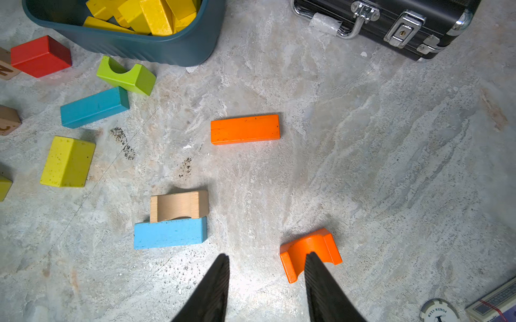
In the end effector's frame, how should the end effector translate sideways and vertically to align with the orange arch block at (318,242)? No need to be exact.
Right: 6 centimeters; down: 8 centimeters.
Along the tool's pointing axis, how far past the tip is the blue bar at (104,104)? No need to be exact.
~19 centimeters.
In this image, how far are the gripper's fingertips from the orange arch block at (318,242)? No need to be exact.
~13 centimeters.
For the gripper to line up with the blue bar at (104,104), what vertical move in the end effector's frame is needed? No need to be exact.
Up: 4 centimeters.
